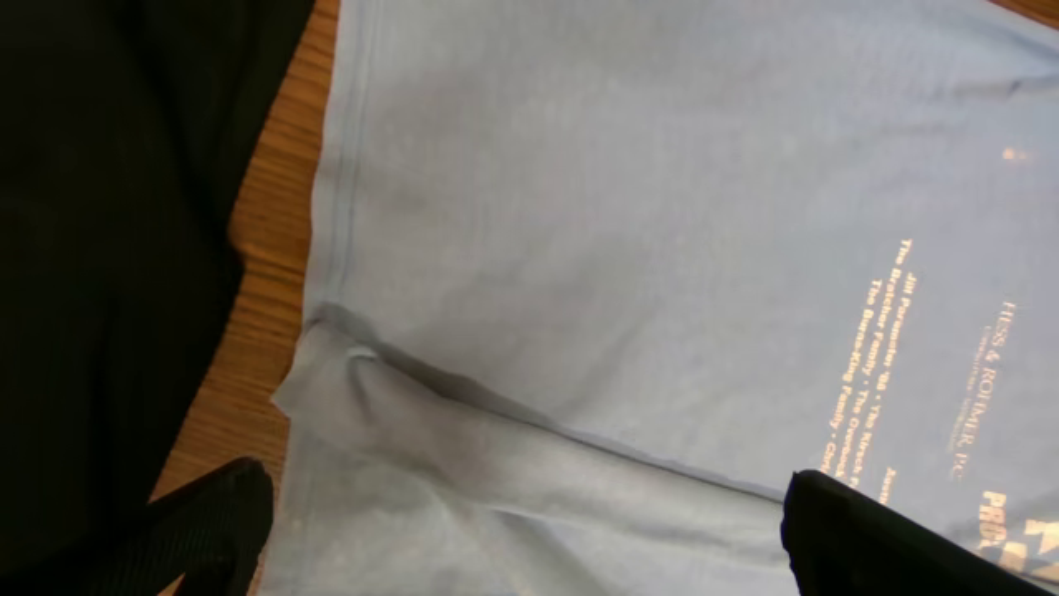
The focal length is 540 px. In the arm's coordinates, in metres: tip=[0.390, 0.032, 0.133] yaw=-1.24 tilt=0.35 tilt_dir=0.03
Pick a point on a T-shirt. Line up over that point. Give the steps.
T-shirt: pixel (682, 287)
Where the gripper would land: (494, 338)
Error right in the image ≈ 0.084 m
Error up in the image ≈ 0.023 m
Image right, in the arm's axes = (cos(yaw), sin(yaw)) = (cos(-1.24), sin(-1.24)) = (0.325, -0.946)
Image up, in the arm's axes = (-sin(yaw), cos(yaw)) = (0.946, 0.325)
Move = error right × image right + error up × image up = 0.084 × (0.325, -0.946) + 0.023 × (0.946, 0.325) = (0.049, -0.072) m
Goal = tip + move = (0.390, 0.032) + (0.049, -0.072) = (0.439, -0.040) m
Length of the move = √(0.049² + (-0.072)²) = 0.087 m
Lined up to begin with (within 0.02 m)? 0.087 ≥ 0.02, so no
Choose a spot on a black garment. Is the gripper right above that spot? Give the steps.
Black garment: pixel (141, 80)
Where the gripper would land: (494, 338)
Error right in the image ≈ -0.129 m
Error up in the image ≈ 0.100 m
Image right, in the arm's axes = (cos(yaw), sin(yaw)) = (cos(-1.24), sin(-1.24)) = (0.325, -0.946)
Image up, in the arm's axes = (-sin(yaw), cos(yaw)) = (0.946, 0.325)
Move = error right × image right + error up × image up = -0.129 × (0.325, -0.946) + 0.100 × (0.946, 0.325) = (0.053, 0.155) m
Goal = tip + move = (0.390, 0.032) + (0.053, 0.155) = (0.443, 0.187) m
Length of the move = √(0.053² + 0.155²) = 0.164 m
Lined up (within 0.02 m)? 0.164 ≥ 0.02, so no
